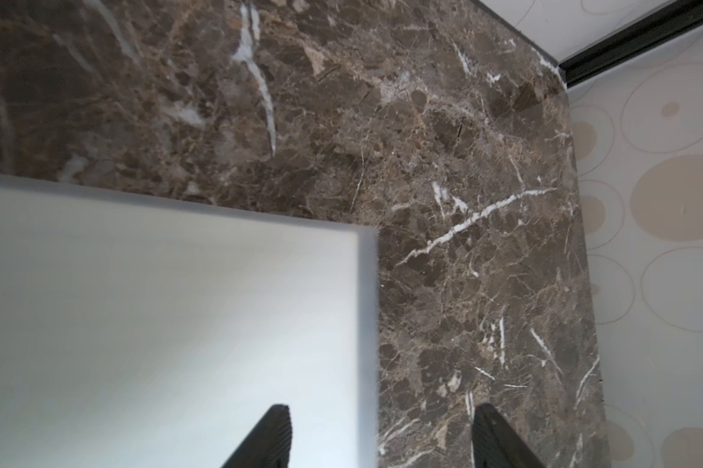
Figure out whether the small notebook at (164, 332) lies left or right of the hand.
1. right
2. left
Answer:
2.
Tell me the along-axis distance from the gripper's tips to the small notebook at (164, 332).
1. 4.7cm
2. 3.0cm
Answer:
2.
How much up-down offset separates the small notebook at (164, 332) from the TCP's approach line in the tool frame, in cm?
Answer:
up 0.8cm
